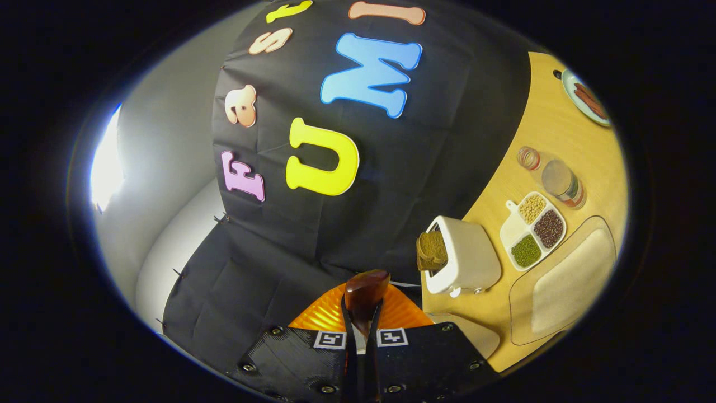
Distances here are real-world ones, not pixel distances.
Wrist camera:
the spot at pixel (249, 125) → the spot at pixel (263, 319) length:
1.149 m.
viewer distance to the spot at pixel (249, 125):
0.650 m.
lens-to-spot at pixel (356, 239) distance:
0.844 m.
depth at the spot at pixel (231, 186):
0.860 m.
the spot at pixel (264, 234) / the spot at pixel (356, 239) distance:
0.572 m.
